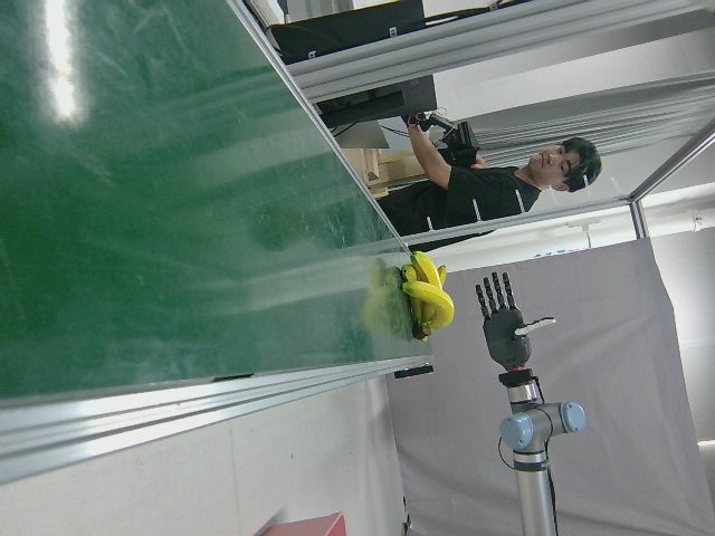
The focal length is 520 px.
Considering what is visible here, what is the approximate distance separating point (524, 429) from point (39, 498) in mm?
994

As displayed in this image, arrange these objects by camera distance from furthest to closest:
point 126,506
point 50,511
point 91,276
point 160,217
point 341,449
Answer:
point 341,449 > point 126,506 > point 50,511 > point 160,217 > point 91,276

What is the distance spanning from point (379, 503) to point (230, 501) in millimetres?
842

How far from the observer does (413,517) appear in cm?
163.5

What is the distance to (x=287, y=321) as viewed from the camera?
344 mm

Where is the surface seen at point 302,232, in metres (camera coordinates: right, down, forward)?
(-0.046, -0.028, 0.413)

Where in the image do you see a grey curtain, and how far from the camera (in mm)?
[626, 369], 1549 mm

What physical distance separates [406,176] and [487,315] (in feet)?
3.189

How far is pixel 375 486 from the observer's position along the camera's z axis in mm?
1370

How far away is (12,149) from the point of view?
147 millimetres

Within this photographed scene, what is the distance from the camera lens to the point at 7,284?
0.453 ft

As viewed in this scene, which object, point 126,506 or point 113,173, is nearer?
point 113,173

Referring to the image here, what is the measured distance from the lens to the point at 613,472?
151.4 cm

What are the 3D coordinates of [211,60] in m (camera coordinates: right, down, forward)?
(-0.085, -0.120, 0.297)

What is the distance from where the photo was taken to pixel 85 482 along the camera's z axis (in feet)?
1.391

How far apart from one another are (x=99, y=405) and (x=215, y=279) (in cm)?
9.5

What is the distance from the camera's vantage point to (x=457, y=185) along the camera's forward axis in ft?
6.067
